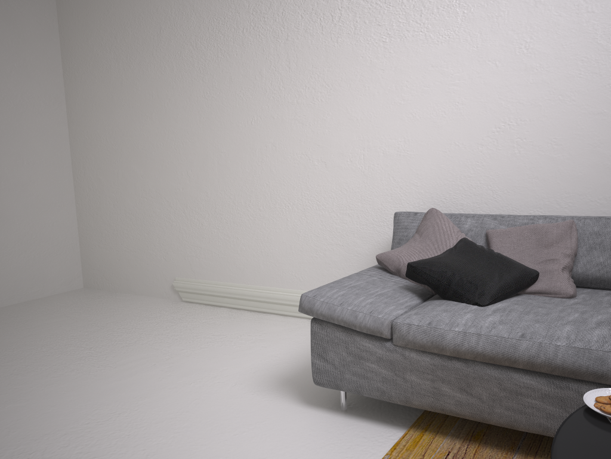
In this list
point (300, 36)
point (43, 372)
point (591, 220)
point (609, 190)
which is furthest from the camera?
point (300, 36)

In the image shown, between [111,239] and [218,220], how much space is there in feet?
4.19

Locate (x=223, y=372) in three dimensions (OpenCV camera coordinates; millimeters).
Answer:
(-528, 729, 2706)

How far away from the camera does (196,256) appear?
13.4 feet

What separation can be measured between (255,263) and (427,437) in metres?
2.09

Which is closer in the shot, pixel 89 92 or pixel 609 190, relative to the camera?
pixel 609 190

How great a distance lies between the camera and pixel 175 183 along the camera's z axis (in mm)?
4108

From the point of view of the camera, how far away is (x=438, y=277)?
2.17 meters

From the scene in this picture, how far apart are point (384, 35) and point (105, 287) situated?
129 inches

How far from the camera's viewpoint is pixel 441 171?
299cm

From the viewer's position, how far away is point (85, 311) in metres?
4.03

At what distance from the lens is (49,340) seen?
336 cm

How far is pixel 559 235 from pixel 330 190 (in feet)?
4.89

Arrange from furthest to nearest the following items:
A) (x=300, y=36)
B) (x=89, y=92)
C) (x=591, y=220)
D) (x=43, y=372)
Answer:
(x=89, y=92)
(x=300, y=36)
(x=43, y=372)
(x=591, y=220)

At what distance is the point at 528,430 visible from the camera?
1.76m

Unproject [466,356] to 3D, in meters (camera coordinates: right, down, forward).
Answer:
(0.48, 0.44, 1.83)

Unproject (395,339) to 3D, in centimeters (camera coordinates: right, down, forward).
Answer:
(26, 41, 197)

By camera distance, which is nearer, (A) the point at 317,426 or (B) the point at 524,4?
(A) the point at 317,426

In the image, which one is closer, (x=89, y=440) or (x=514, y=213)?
(x=89, y=440)

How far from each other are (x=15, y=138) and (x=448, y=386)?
4078mm

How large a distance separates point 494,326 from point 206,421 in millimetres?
1225

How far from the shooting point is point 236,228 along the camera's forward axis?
3838mm

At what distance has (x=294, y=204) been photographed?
140 inches
